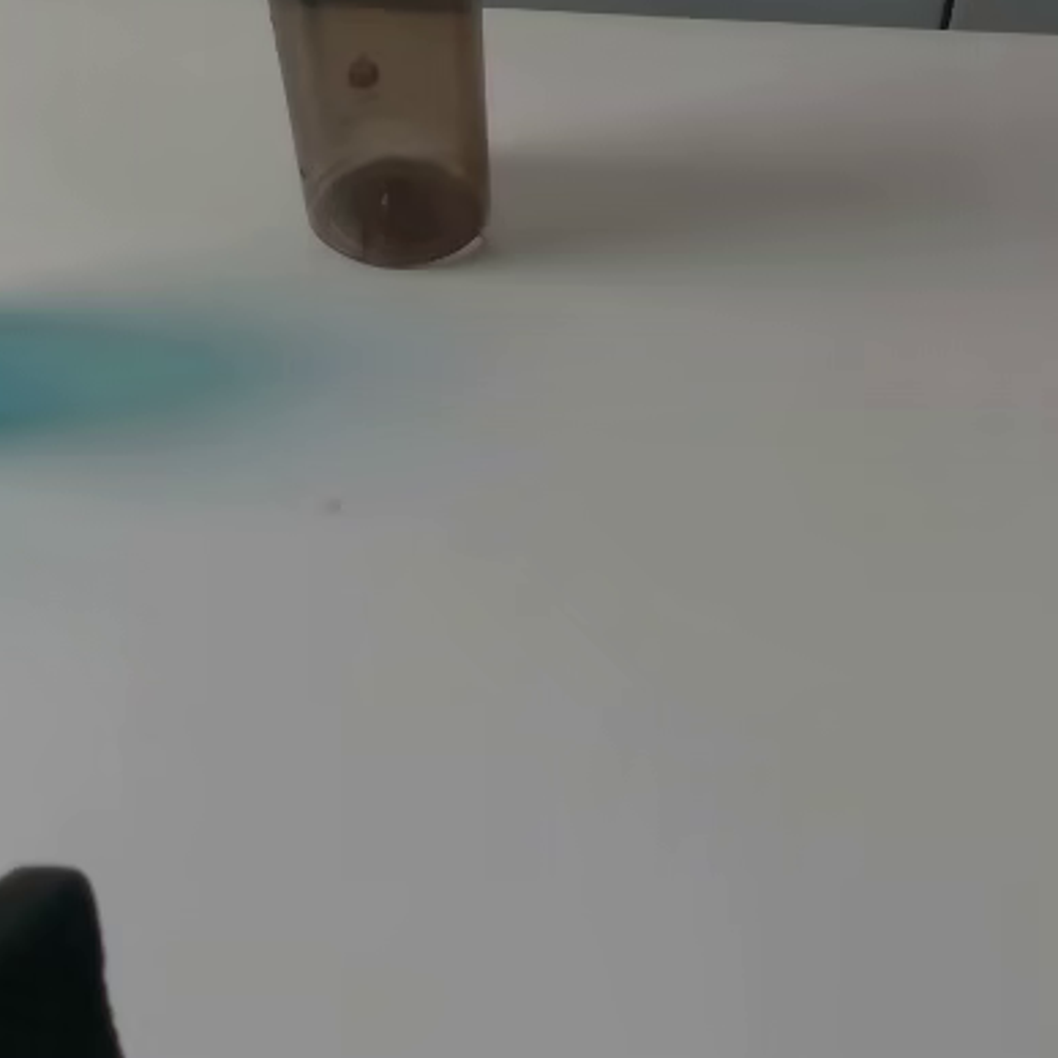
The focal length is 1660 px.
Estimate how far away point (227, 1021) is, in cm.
33.7
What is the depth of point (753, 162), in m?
0.553
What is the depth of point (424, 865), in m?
0.364
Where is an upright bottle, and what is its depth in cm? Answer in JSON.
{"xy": [369, 55], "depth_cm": 43.8}
